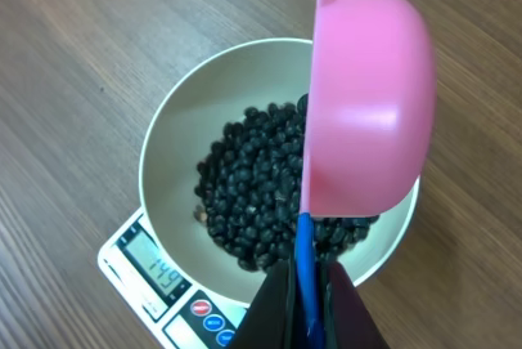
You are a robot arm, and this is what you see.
1. Does reaching the scale near (192, 318) mean moving the hand left or right?
left
2. Does reaching the pink scoop near (372, 97) mean moving the hand left or right?
right
3. Does reaching the bowl near (257, 74) mean moving the hand left or right?
left
4. Forward gap along the tool axis between gripper tips and the scale near (192, 318) in centimetres? Leave out the unit.
14.3
5. Still short of the bowl near (257, 74) after the jaws advance 30 cm straight ahead? Yes or no?
No
6. How far should the end effector advance along its axis to be level with the pink scoop near (372, 97) in centimetres? Leave out the unit.
1.5
